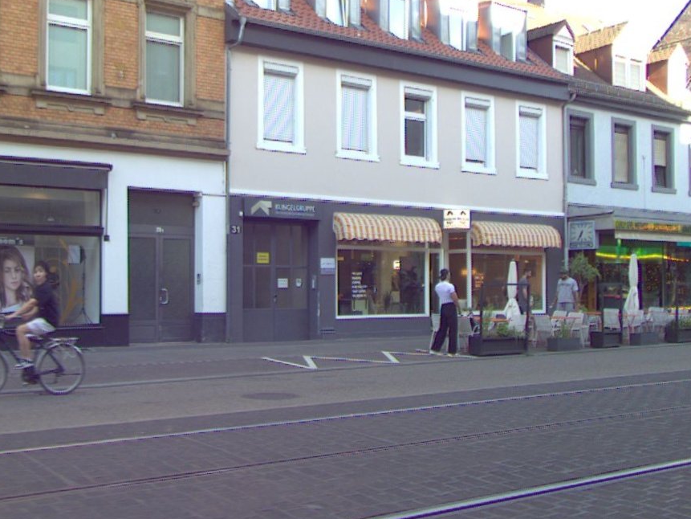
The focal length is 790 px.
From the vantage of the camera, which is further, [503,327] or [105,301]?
[503,327]

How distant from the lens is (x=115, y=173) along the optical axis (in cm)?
1671

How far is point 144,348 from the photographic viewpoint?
15.5m

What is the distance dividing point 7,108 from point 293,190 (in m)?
7.25

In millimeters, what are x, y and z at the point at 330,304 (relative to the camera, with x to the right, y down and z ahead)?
(-450, 1089, 20407)

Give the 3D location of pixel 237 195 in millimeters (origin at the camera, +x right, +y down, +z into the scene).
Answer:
(-2590, -1477, 18762)

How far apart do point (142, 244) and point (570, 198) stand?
48.7ft

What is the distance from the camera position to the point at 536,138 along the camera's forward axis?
2587 centimetres

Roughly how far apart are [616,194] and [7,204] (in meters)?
19.8

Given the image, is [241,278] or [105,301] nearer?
[105,301]

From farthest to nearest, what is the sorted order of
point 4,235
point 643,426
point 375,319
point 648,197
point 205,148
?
point 648,197 → point 375,319 → point 205,148 → point 4,235 → point 643,426

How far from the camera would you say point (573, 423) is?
25.9ft

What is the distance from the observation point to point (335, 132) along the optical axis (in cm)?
2078

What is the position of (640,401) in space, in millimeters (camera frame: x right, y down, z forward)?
(3277, 1548, 9618)

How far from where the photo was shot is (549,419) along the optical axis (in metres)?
8.21

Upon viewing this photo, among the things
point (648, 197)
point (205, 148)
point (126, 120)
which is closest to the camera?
point (126, 120)

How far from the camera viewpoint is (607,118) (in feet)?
92.7

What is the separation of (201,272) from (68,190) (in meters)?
3.55

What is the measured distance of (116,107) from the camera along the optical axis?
55.1 ft

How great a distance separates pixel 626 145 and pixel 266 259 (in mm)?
13891

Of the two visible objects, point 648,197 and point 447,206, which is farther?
point 648,197

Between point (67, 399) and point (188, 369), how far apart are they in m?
3.57

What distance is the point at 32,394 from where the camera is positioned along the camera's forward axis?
991cm
